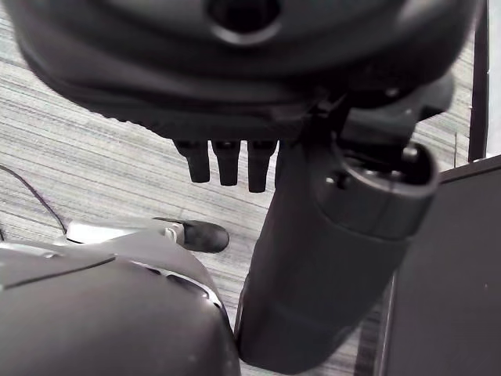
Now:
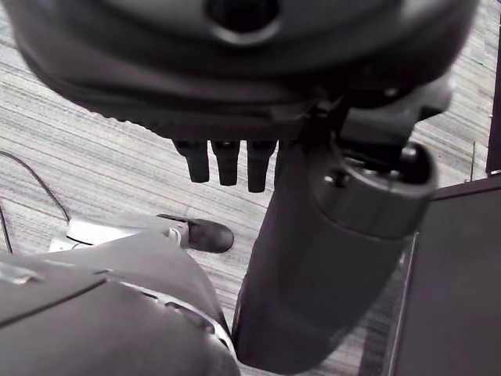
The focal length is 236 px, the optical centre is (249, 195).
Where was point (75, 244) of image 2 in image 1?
hidden
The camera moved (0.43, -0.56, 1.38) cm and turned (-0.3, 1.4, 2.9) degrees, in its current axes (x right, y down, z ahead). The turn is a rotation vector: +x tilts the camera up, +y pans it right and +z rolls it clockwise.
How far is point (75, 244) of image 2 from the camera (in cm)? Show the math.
Same point in image 1: hidden, so can't triangulate
Depth by eye ≈ 37.2 cm
